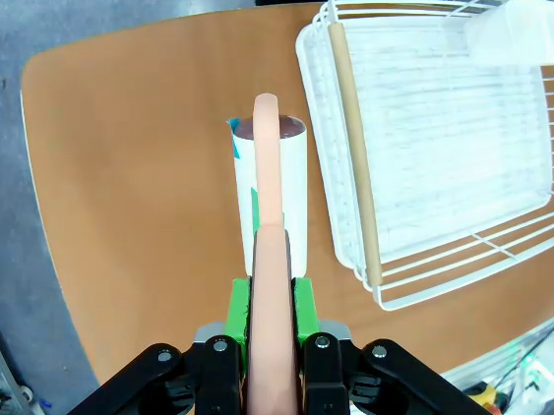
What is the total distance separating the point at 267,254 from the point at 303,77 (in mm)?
309

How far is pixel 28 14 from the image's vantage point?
36.05 inches

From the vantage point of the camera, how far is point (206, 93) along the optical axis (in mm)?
397

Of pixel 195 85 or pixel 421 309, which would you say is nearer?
pixel 195 85

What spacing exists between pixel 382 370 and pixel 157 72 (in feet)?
1.291

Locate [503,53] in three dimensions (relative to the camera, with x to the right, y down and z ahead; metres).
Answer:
(0.282, -0.190, 0.351)

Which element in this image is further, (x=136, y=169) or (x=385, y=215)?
(x=385, y=215)

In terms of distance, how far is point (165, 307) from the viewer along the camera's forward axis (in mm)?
435

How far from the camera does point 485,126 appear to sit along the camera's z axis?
46.9 cm

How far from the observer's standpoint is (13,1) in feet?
2.914

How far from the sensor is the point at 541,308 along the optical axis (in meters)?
0.567

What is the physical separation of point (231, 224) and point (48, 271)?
3.436 feet

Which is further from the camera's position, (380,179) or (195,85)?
(380,179)

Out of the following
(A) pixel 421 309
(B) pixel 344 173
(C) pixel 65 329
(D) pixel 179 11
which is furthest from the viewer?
(C) pixel 65 329

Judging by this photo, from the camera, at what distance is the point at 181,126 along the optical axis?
0.399m

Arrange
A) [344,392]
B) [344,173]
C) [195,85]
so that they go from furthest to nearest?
1. [344,173]
2. [195,85]
3. [344,392]

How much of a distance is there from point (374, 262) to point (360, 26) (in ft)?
0.960

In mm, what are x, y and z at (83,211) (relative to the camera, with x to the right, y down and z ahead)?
(-238, 6, 394)

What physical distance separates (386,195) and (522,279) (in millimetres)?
349

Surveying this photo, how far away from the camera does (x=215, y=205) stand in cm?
42.3

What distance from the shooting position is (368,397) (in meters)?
0.097

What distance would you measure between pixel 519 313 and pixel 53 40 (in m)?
1.514

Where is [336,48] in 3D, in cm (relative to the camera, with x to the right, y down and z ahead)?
(5.0, -13.2, 27.4)
